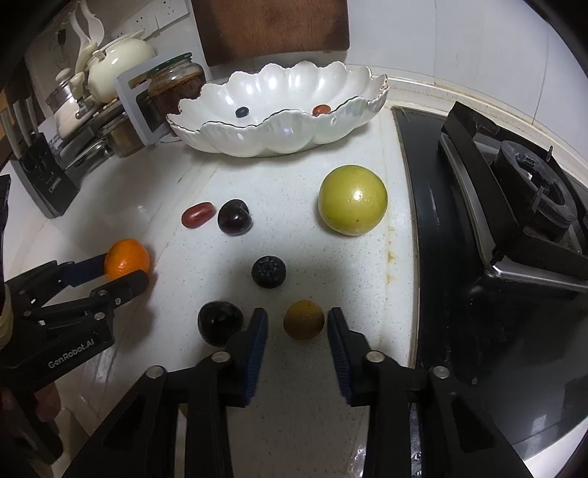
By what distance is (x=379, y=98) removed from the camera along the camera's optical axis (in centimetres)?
17.4

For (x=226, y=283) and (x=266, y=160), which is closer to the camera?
(x=226, y=283)

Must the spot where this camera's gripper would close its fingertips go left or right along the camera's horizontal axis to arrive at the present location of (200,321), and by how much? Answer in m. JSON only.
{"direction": "left", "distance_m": 0.057}

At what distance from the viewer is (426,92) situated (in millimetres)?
276

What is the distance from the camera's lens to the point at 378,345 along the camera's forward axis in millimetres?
118

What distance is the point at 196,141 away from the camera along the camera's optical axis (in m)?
0.19

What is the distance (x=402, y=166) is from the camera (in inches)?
8.04

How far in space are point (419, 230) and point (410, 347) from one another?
0.285ft

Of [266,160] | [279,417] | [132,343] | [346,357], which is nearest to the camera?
[346,357]

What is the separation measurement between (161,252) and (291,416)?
171 mm

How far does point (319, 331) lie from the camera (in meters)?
0.12

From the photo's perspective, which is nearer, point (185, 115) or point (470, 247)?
point (470, 247)

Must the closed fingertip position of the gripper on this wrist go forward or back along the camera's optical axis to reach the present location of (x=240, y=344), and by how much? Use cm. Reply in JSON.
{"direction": "back", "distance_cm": 4.2}

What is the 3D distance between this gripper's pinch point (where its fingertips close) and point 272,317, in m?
0.02

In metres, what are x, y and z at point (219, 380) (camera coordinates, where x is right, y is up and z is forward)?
(-0.027, -0.045, 0.067)

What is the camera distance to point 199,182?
0.23 meters

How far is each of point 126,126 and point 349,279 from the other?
46.9 centimetres

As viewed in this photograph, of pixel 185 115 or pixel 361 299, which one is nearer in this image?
pixel 361 299

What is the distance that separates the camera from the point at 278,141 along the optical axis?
0.18 meters

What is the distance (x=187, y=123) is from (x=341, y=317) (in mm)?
291

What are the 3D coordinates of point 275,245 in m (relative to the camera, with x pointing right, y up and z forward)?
(-0.016, 0.006, 0.168)

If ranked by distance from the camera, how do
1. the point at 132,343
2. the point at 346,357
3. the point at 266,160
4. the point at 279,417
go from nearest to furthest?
the point at 346,357 → the point at 279,417 → the point at 132,343 → the point at 266,160

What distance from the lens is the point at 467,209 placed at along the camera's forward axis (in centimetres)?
15.6

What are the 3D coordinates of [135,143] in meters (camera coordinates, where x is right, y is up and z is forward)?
(-0.328, 0.222, 0.333)

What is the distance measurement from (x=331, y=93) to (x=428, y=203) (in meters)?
0.25

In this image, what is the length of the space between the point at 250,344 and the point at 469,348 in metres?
0.13

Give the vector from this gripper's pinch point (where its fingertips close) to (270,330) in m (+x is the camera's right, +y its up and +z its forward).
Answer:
(-0.017, -0.011, 0.004)
